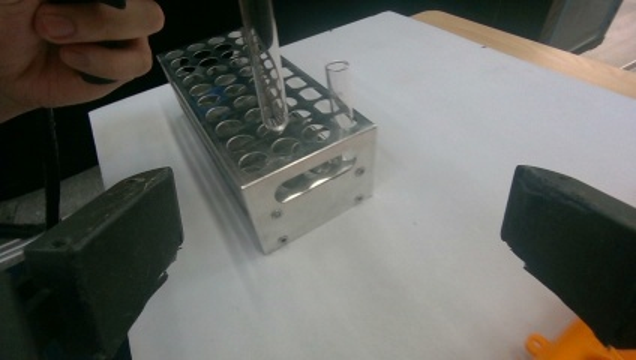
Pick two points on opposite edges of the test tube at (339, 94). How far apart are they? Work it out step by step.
Physical span ≈ 4.5 cm
Edge pixels: (336, 60), (343, 127)
Span in the image = √((343 - 336)² + (127 - 60)²) = 67 px
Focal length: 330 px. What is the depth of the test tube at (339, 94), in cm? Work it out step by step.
Depth = focal length × physical span / span in the image = 330 × 4.5 / 67 = 22.2 cm
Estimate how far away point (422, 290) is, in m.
0.21
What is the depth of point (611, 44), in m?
1.74
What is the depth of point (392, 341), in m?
0.19
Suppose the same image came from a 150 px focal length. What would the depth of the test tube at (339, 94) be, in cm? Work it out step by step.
Depth = focal length × physical span / span in the image = 150 × 4.5 / 67 = 10.1 cm
